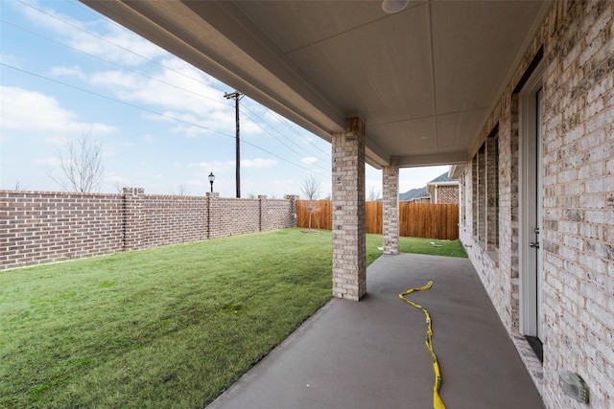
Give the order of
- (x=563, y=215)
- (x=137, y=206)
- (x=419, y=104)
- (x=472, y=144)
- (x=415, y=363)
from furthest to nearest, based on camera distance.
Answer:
(x=137, y=206) > (x=472, y=144) > (x=419, y=104) > (x=415, y=363) > (x=563, y=215)

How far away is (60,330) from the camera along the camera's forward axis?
2.87 meters

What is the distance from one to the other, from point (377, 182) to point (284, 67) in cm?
3247

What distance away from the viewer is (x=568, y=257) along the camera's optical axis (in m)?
1.46

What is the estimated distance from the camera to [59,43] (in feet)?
31.7

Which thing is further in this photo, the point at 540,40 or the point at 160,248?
the point at 160,248

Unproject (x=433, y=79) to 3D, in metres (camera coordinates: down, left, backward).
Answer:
(-1.37, -1.39, -2.85)

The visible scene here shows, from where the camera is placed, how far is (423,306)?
12.0 ft

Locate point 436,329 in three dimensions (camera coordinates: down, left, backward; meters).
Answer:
(1.44, -1.49, -2.99)

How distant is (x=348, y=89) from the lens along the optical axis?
3.08m

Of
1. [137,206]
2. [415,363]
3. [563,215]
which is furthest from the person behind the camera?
[137,206]

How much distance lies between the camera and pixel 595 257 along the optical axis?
1221 millimetres

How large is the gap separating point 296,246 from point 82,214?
19.5 feet

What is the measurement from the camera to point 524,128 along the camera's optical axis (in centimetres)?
257

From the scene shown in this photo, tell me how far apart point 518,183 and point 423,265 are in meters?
3.85

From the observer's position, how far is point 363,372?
221cm

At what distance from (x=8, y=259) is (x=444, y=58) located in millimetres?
8559

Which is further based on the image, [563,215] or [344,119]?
[344,119]

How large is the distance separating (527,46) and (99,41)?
13.5m

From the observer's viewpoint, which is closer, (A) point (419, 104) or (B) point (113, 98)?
(A) point (419, 104)

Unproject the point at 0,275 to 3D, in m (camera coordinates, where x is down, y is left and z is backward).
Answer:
(1.36, 5.89, -4.97)

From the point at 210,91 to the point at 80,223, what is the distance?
11.2 m

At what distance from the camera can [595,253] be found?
1222mm
